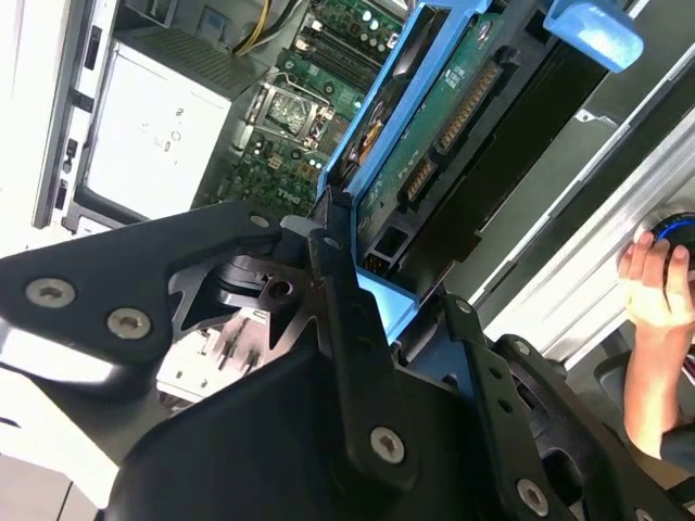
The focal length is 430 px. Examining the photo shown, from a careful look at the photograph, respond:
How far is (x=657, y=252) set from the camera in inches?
18.52

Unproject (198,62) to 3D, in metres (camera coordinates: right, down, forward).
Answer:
(-0.110, -0.146, 0.319)

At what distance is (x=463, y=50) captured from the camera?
0.407ft

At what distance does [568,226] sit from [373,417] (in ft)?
0.97

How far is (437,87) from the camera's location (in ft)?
0.43

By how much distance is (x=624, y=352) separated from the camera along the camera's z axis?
2.214 ft

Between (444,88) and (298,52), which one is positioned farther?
(298,52)

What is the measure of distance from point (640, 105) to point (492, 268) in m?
0.15

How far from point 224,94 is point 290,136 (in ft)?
0.50

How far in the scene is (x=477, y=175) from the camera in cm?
11.4

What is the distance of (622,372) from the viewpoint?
0.67 m

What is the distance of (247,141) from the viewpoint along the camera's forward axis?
0.44m

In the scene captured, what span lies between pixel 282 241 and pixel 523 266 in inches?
10.43

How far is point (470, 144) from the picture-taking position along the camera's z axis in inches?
4.39

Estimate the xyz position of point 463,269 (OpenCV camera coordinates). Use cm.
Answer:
(11.6, 1.1, 42.5)

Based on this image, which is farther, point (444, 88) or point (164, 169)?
point (164, 169)

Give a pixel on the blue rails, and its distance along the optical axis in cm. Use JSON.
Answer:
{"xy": [593, 34], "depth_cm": 9.2}

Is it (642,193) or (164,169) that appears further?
(642,193)
